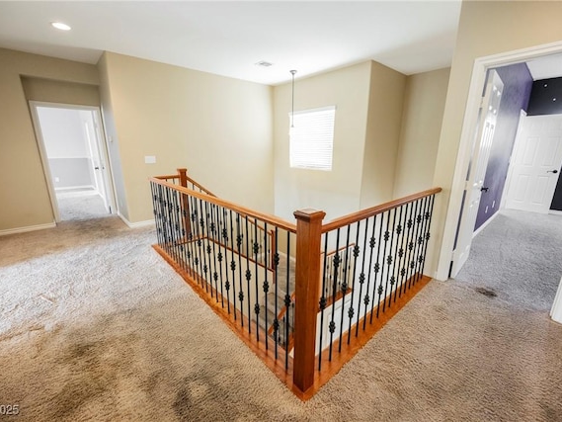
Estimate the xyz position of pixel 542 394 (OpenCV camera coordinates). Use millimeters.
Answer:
(1457, 1022, 1403)

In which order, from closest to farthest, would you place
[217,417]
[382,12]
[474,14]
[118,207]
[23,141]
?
[217,417] < [474,14] < [382,12] < [23,141] < [118,207]

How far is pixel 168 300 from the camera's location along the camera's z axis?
7.31ft

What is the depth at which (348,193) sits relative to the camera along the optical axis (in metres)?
4.49

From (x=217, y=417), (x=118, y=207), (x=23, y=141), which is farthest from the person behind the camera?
(x=118, y=207)

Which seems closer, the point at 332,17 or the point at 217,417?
the point at 217,417

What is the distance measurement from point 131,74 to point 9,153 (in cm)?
213

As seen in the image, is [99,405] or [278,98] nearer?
[99,405]

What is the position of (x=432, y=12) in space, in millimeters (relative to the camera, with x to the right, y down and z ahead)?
(1464, -1925, 2433)

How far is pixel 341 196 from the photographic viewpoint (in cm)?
462

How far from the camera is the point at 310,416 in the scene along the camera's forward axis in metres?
1.29

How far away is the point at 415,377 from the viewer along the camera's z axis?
4.94 ft

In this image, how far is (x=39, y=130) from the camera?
3.91m

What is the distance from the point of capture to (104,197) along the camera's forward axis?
18.1ft

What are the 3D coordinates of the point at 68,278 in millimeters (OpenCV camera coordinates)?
(-2207, 696, 2589)

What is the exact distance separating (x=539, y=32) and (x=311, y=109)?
331 cm

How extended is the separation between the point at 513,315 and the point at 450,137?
158 cm

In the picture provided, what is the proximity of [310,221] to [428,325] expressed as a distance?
150 centimetres

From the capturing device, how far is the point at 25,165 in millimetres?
3792

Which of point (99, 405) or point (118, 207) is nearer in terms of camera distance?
point (99, 405)

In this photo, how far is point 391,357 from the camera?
1.65 m

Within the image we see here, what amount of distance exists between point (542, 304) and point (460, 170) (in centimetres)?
134

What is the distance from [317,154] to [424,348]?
3794 mm
